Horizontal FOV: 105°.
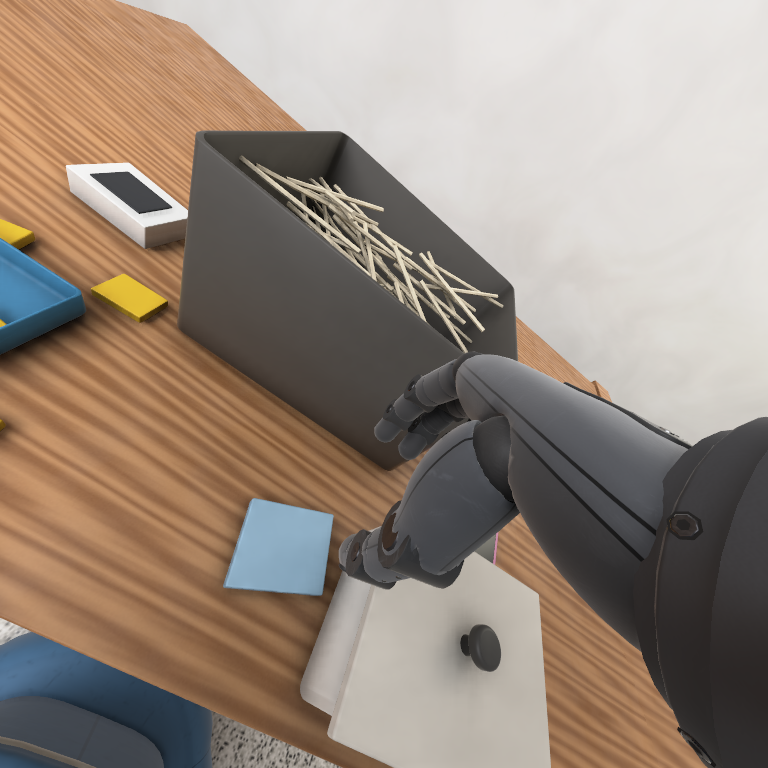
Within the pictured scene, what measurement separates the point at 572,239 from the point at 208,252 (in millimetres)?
1579

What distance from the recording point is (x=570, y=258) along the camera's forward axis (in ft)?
4.57

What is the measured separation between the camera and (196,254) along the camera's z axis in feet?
0.91

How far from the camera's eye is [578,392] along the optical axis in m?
0.08

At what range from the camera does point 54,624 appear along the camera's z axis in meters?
0.20

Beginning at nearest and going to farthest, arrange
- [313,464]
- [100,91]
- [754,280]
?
[313,464] → [100,91] → [754,280]

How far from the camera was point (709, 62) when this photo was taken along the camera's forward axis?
0.94m

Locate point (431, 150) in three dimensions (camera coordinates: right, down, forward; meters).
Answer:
(0.210, -1.032, 1.297)

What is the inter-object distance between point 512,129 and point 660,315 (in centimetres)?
110.5

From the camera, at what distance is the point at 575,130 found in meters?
1.13

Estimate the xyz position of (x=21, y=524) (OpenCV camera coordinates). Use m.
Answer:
(-0.268, 0.104, 0.217)

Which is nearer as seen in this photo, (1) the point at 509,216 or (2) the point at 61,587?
(2) the point at 61,587

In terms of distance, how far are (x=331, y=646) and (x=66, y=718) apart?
0.54 m

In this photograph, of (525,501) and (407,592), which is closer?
(525,501)

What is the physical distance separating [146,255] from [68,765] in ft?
1.98

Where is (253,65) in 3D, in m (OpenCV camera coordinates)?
(-0.578, -1.411, 1.300)

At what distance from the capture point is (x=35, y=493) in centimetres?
22.8

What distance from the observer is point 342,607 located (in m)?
0.27

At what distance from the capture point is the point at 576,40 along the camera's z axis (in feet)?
3.27

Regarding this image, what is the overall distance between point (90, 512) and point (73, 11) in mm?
1005

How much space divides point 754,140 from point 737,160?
5.7 cm

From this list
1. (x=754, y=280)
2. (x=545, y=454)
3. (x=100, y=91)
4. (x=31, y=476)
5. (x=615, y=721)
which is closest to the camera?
(x=545, y=454)
